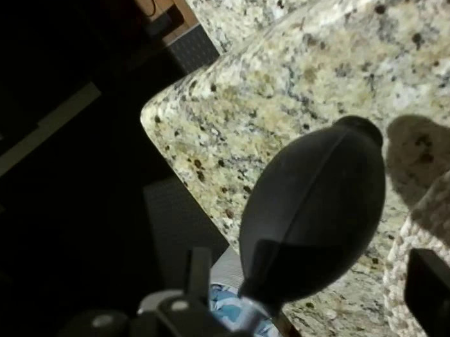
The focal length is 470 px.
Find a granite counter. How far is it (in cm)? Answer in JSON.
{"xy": [262, 107], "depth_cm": 26.8}
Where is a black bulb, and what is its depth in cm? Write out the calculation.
Position in the image: (320, 204)
Edges: (256, 182), (368, 244)
Size in pixels = √((368 − 256)² + (244 − 182)²) = 128 px
Actual size ≈ 4.8 cm
Distance = focal length × actual size ÷ size in pixels = 470 × 4.8 ÷ 128 = 17.6 cm
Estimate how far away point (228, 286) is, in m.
1.752
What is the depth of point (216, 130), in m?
0.297
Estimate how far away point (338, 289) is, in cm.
35.5
